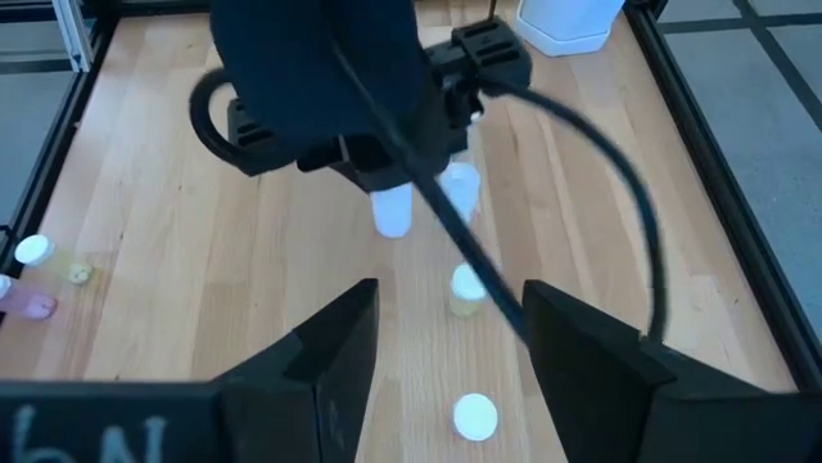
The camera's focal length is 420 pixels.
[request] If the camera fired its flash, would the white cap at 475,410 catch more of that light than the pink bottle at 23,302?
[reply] yes
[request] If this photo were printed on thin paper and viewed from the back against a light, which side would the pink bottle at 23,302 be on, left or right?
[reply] right
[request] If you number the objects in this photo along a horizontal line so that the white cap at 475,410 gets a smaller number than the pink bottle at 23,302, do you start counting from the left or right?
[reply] right
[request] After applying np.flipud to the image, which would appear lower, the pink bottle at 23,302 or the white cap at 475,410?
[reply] the pink bottle
